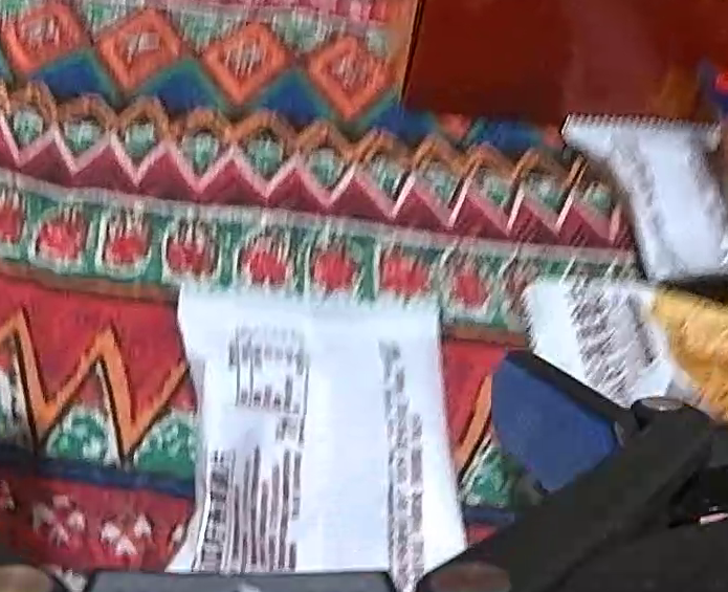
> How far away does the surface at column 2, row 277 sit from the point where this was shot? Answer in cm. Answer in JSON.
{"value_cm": 18.2}
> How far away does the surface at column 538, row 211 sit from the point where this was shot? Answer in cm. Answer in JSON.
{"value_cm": 23.5}
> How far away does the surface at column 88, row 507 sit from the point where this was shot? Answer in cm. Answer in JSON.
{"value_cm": 15.3}
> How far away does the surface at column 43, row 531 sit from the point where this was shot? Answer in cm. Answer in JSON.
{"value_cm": 14.7}
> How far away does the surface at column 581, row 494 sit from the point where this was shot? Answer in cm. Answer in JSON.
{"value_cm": 8.4}
